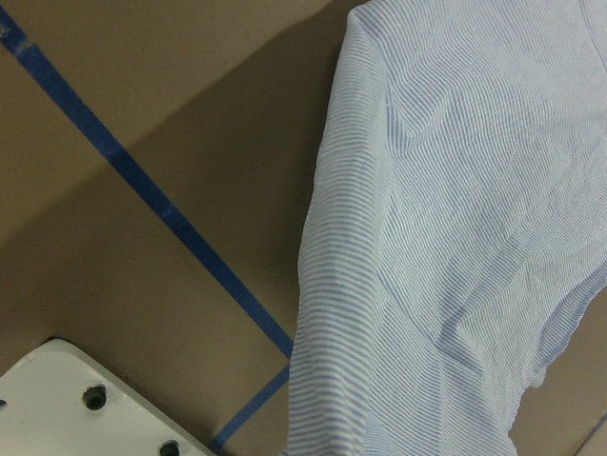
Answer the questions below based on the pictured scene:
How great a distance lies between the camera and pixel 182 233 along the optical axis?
10.62 inches

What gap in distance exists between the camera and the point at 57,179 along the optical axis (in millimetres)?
235

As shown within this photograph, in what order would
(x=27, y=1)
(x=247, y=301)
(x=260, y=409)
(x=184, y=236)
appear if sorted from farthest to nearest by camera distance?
(x=260, y=409) → (x=247, y=301) → (x=184, y=236) → (x=27, y=1)

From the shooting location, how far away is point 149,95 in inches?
9.70

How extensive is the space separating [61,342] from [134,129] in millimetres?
116

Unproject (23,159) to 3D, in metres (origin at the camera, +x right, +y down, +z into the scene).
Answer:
(-0.128, -0.031, 0.227)

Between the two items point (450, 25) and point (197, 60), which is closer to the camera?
point (197, 60)

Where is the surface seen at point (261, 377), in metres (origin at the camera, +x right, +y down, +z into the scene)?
(-0.028, 0.098, 0.321)

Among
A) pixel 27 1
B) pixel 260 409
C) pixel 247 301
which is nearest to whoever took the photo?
pixel 27 1

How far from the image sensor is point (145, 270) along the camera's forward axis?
0.266 metres

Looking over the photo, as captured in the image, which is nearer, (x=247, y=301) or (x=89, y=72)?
(x=89, y=72)

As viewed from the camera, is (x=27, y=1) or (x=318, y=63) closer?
(x=27, y=1)

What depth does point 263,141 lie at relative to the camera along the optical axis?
276 mm

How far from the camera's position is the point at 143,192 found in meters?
0.255

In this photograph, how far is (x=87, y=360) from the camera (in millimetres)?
260

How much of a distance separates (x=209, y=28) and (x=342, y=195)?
122 mm

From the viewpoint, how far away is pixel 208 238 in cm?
27.7

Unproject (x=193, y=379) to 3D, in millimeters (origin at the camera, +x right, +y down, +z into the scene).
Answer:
(-67, 92, 297)

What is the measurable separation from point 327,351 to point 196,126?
0.148 m

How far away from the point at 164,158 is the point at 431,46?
0.164m

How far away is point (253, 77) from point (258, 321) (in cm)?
14.6

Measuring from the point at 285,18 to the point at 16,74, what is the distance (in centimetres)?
13.5

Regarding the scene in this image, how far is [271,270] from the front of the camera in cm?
30.2
